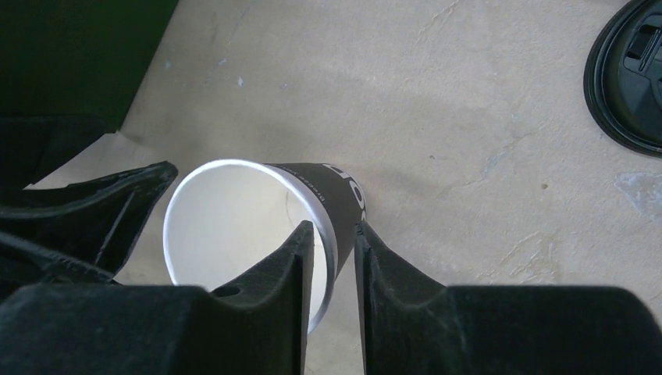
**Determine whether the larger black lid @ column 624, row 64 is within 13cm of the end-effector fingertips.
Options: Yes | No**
No

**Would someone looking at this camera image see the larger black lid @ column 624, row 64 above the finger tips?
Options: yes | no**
yes

